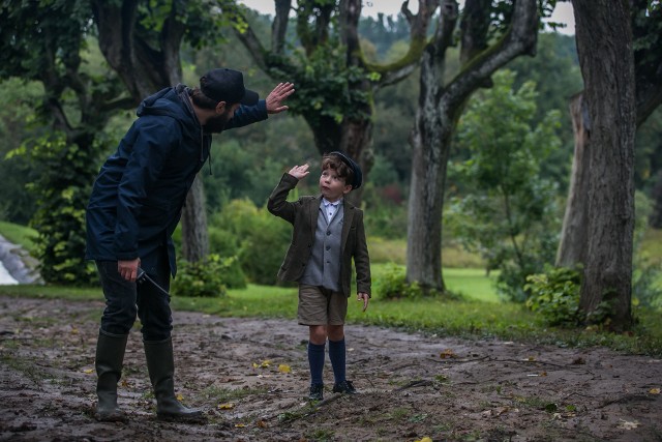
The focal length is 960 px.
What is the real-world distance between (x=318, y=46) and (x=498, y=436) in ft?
49.0

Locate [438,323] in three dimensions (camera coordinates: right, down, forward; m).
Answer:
(1.38, 1.32, 12.45)

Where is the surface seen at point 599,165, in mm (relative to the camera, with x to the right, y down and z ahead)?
(3125, -650, 11234)

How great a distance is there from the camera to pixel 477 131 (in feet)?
73.7

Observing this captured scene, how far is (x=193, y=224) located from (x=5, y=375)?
12156 mm

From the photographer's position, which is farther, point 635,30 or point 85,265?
point 85,265

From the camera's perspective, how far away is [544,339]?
10609mm

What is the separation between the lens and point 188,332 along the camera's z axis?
41.3 feet

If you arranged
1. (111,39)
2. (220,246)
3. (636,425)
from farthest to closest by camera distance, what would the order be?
(220,246)
(111,39)
(636,425)

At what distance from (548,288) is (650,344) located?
11.4 ft

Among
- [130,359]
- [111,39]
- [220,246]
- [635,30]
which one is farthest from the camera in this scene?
[220,246]

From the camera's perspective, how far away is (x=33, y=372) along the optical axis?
8.09 m

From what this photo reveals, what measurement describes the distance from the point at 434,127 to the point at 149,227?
12.1 metres

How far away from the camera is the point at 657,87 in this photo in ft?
46.9

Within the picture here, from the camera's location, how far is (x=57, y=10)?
19.2 m

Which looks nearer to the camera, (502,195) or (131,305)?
(131,305)

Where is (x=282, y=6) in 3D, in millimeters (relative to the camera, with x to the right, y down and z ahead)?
(-1031, -4588, 20672)

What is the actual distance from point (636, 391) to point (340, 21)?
14.2 meters

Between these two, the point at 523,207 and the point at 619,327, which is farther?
the point at 523,207

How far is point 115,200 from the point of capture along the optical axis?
6055 mm

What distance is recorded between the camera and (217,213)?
3391cm

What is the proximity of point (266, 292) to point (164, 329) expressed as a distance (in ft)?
63.6

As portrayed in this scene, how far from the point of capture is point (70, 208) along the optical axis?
21.6 metres
